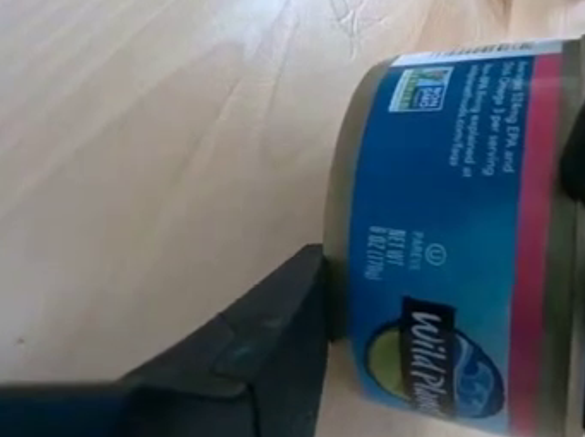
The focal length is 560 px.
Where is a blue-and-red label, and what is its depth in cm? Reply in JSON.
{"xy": [455, 172], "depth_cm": 8.7}
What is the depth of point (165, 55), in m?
0.119
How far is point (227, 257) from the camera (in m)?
0.118
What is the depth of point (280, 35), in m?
0.146
